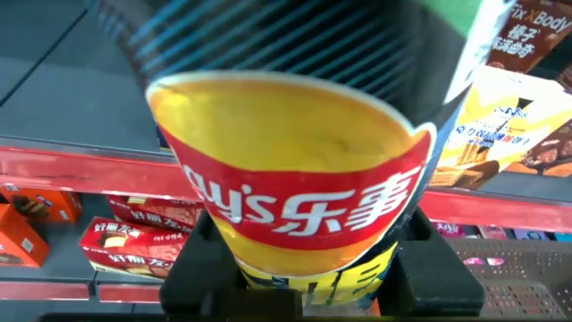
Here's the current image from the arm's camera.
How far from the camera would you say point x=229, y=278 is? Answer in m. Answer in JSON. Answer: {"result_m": 0.077}
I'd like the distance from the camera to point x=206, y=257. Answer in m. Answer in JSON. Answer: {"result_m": 0.082}
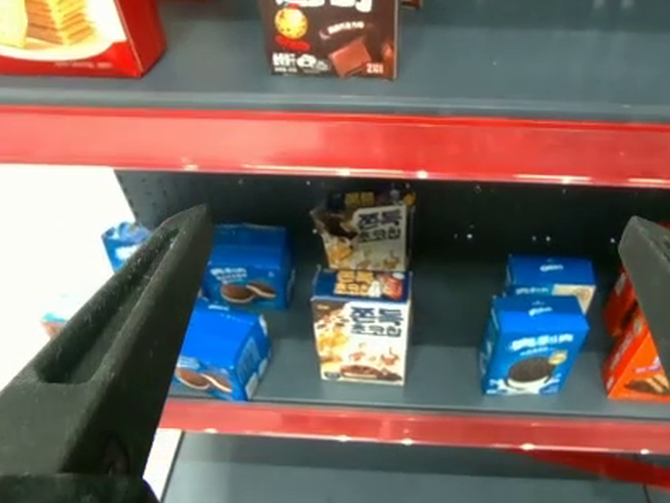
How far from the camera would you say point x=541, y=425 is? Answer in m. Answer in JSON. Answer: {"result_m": 0.571}
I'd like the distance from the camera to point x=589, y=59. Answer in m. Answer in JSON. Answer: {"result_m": 0.369}
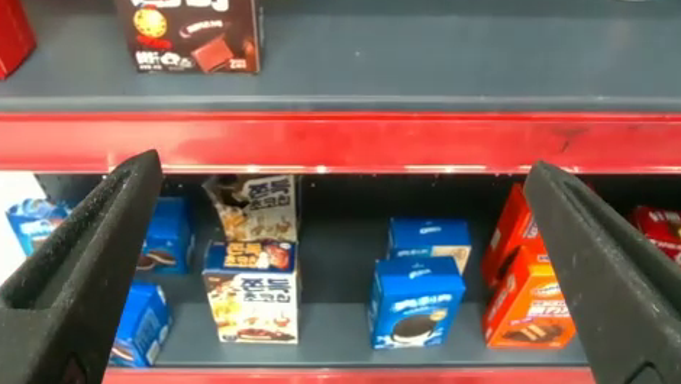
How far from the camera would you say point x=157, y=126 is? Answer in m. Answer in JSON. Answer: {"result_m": 0.282}
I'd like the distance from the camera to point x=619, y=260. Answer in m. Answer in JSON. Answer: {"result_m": 0.093}
